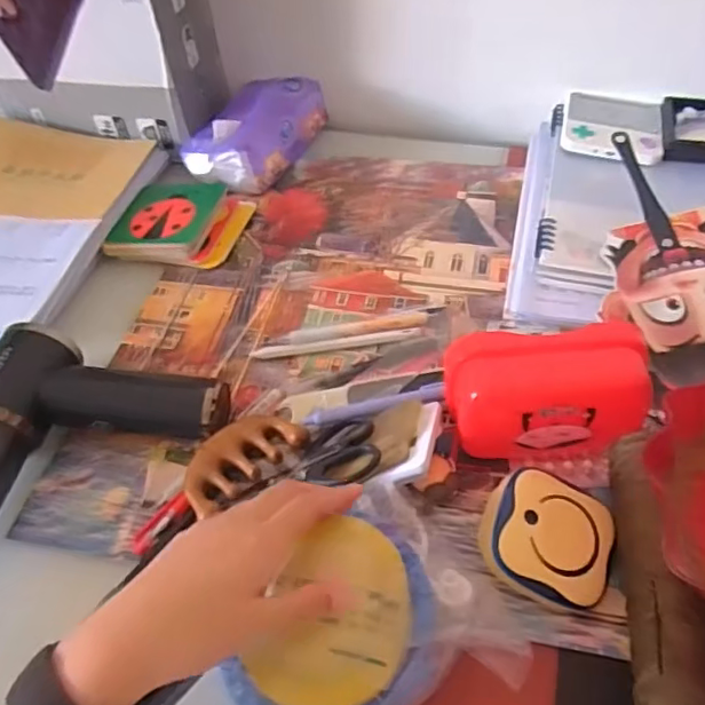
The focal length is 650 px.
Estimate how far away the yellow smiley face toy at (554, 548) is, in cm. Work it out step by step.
Opposite edges: (483, 511), (608, 574)
Real span ≈ 8.7 cm
Apparent span = √((608 - 483)² + (574 - 511)²) = 140 px
Distance from the camera = focal length × real span / apparent span = 650 × 8.7 / 140 = 40.4 cm
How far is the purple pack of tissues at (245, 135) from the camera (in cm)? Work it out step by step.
Opposite edges: (211, 181), (314, 80)
Real span ≈ 16.0 cm
Apparent span = √((314 - 211)² + (181 - 80)²) = 144 px
Distance from the camera = focal length × real span / apparent span = 650 × 16.0 / 144 = 72.2 cm
